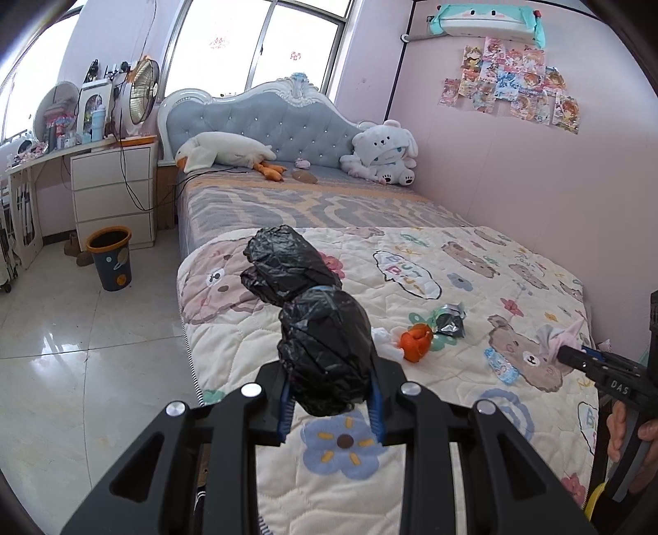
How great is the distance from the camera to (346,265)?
50.8cm

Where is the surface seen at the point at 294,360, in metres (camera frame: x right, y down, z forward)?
(-0.013, 0.029, 0.090)

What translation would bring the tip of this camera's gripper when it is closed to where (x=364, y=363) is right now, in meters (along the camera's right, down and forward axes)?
(0.014, -0.003, -0.039)

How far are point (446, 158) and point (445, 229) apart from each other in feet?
3.680

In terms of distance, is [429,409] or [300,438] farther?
[300,438]

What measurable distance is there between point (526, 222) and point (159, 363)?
2.211 m

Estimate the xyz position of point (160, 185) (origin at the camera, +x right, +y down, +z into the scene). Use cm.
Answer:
(-118.5, -66.2, 139.2)

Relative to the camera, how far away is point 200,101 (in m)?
1.244

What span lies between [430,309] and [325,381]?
16.38 inches

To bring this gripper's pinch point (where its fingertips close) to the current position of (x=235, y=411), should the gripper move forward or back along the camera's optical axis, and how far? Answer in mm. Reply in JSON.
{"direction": "back", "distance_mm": 65}

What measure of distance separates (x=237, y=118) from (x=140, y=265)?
1.191 m

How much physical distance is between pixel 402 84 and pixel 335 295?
9.213 ft

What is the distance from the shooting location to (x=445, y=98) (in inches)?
63.09

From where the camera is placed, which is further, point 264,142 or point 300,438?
point 264,142

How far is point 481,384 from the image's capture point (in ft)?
0.982

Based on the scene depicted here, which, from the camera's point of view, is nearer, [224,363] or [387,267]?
[224,363]

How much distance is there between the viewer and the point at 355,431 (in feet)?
0.677

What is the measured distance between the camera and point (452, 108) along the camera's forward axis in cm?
158.1

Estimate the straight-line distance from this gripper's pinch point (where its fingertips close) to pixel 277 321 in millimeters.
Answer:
199

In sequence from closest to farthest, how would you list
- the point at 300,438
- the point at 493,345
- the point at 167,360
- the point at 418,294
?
the point at 300,438 → the point at 493,345 → the point at 418,294 → the point at 167,360

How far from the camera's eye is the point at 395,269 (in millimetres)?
563

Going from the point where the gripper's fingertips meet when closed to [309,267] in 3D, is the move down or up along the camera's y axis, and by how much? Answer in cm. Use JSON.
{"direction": "up", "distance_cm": 4.1}

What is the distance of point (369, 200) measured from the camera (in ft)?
4.353

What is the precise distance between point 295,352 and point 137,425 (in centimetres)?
88.1

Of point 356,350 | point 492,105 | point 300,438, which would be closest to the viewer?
point 356,350

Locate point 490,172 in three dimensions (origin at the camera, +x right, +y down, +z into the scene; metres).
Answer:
(1.204, -0.806, 1.482)

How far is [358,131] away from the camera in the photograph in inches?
77.98
